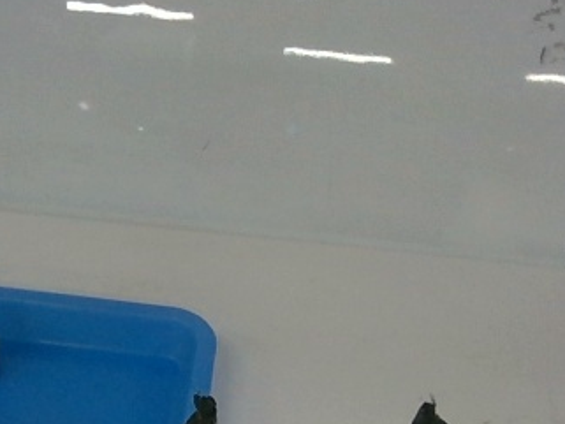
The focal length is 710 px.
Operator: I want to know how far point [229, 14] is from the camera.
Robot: Point [229, 14] has a depth from the camera of 62.5 centimetres.
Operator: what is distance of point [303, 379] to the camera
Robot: The camera sees point [303, 379] at a depth of 50.6 centimetres.
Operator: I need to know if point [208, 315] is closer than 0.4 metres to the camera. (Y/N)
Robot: N.
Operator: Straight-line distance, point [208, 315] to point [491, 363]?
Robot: From point [208, 315] to point [491, 363] it is 22.4 centimetres.
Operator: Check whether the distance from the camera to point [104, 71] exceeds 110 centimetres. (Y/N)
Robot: N.
